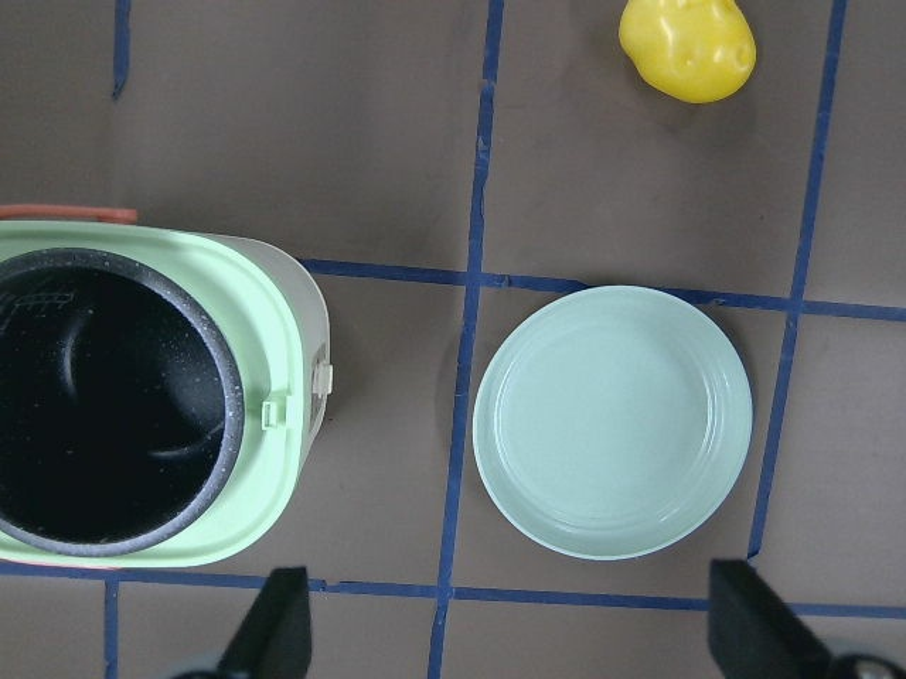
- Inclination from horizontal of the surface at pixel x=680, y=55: 25 deg
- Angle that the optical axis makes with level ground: 81 deg
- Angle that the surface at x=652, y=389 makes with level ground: 2 deg
